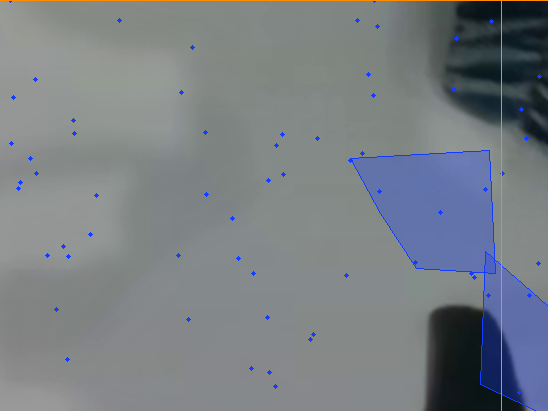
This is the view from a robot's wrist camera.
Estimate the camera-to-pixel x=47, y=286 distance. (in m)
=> roughly 0.291 metres
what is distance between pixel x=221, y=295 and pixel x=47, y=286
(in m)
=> roughly 0.048 metres
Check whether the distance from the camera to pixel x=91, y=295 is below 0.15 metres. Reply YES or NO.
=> NO
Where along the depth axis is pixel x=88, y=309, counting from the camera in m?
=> roughly 0.291 metres
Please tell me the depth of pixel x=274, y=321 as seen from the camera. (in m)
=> roughly 0.290 metres
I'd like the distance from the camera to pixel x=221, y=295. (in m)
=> roughly 0.290 metres
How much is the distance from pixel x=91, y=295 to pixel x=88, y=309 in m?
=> roughly 0.004 metres
